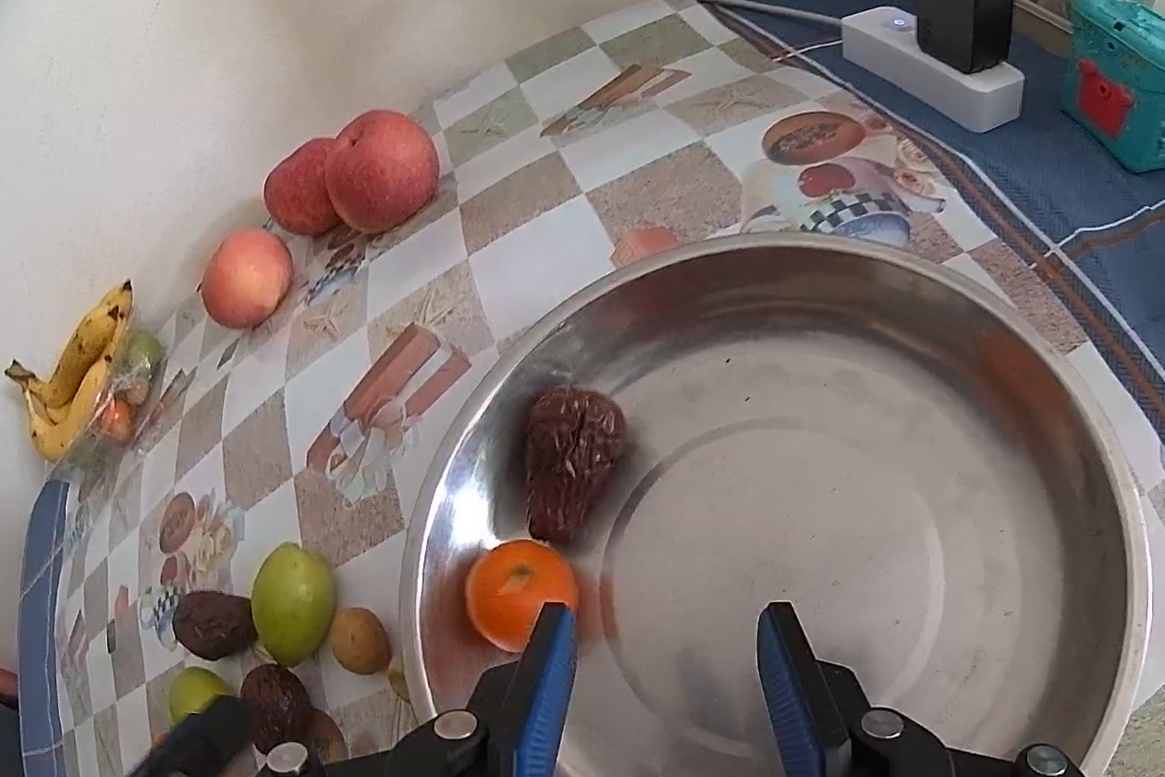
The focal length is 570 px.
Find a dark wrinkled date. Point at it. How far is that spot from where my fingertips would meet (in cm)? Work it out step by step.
Where the fingertips would meet: at (667, 629), depth ~ 12.9 cm
Dark wrinkled date: at (574, 427), depth ~ 18.2 cm
Forward = object depth - fingertip depth = 18.2 - 12.9 = 5.3 cm
Right of the fingertips ~ -2.9 cm
Down from the fingertips ~ -5.1 cm
Total distance = sqrt(forward**2 + right**2 + down**2) = sqrt(5.3**2 + (-2.9)**2 + (-5.1)**2) = 7.9 cm
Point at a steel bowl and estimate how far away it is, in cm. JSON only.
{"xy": [857, 440], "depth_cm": 18.4}
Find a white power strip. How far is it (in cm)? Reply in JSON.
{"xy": [980, 102], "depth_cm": 21.1}
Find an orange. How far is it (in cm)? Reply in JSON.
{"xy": [508, 586], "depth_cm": 16.6}
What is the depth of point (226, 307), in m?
0.28
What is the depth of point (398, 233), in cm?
29.8
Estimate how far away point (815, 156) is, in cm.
22.6
